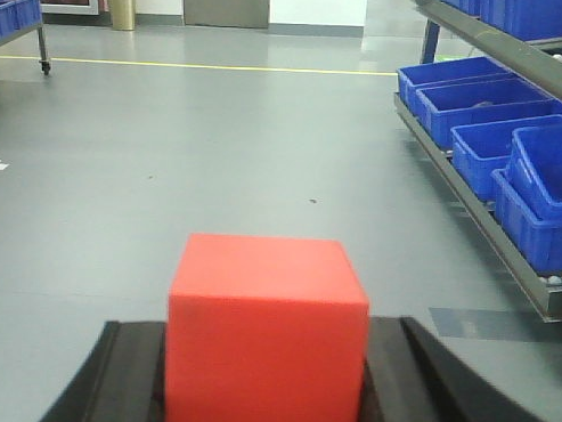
depth reading for point [287, 162] (metres): 2.63
point [172, 210] distance from viewpoint (metres): 2.16
point [67, 367] behind the bright red block at [267, 349] (depth) (metres): 1.29
closer one (point [358, 294], point [57, 327]): point [358, 294]
measured depth of point [63, 175] (metres): 2.42
point [456, 100] distance from viewpoint (metres): 2.57
